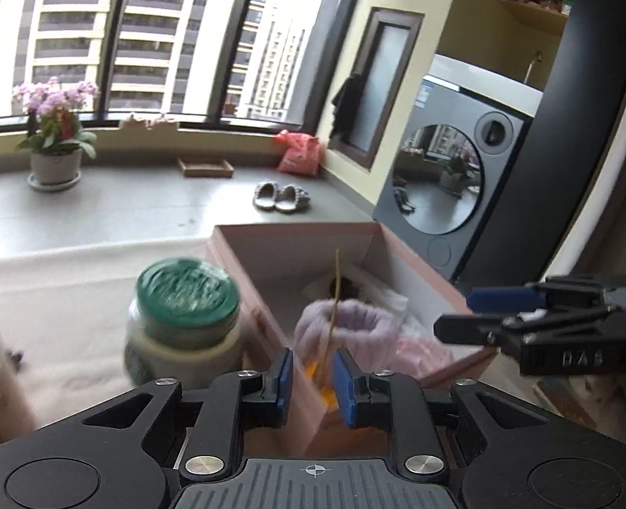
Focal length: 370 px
straight-line distance the spot at (x=267, y=410) to the spot at (x=269, y=201) (inches):
68.5
straight-line distance the spot at (x=191, y=329) to the spot at (x=519, y=149) (inches):
57.4
straight-line distance the spot at (x=317, y=56) to the spot at (x=164, y=268) (inches):
93.3
the spot at (x=164, y=268) depth (inches):
8.6
the spot at (x=267, y=410) vs the spot at (x=191, y=329) closest:
spot at (x=267, y=410)
farther item, the spot at (x=519, y=149) vs the spot at (x=317, y=56):
spot at (x=317, y=56)
sensor-to-spot at (x=269, y=201) distance (inches):
70.7
depth to the spot at (x=495, y=449) (inches):
2.3
